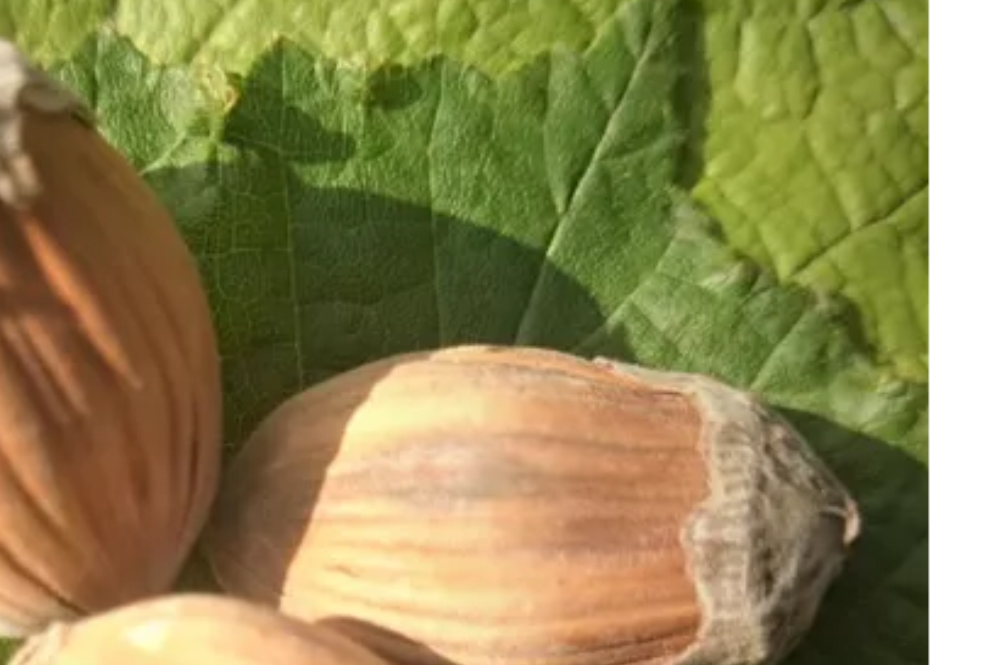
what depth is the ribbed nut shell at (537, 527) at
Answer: Its depth is about 0.101 m.
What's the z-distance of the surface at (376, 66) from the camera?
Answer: Approximately 0.117 m.
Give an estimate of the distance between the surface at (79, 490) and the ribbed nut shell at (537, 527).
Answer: My estimate is 0.017 m.
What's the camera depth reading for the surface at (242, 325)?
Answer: Approximately 0.114 m.
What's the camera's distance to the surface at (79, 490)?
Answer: Depth: 0.100 m.
